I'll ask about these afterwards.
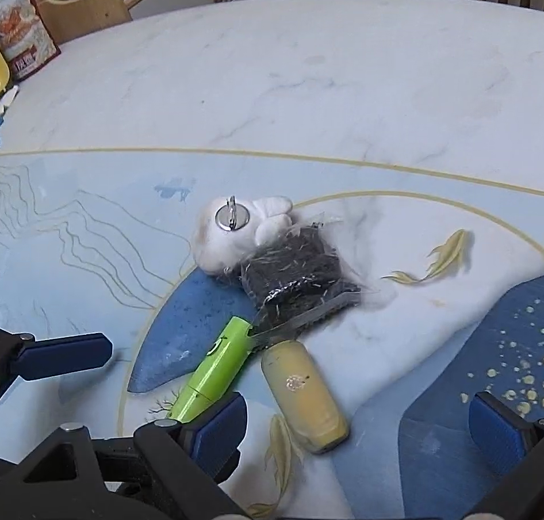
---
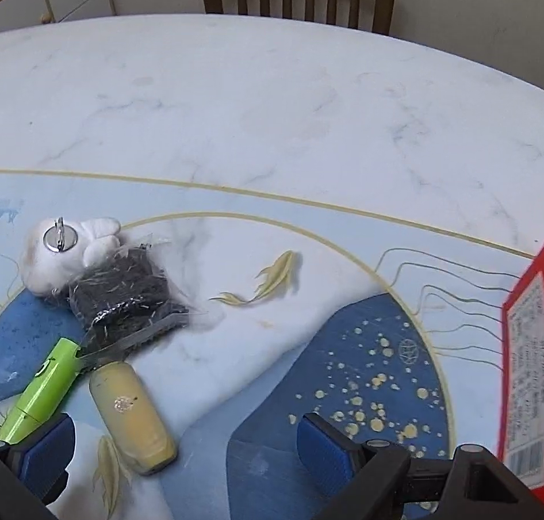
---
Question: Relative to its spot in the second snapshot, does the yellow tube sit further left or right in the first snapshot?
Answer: right

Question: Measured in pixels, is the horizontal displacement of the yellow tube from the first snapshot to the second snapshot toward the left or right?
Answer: left

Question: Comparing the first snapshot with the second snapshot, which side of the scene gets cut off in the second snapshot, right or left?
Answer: left

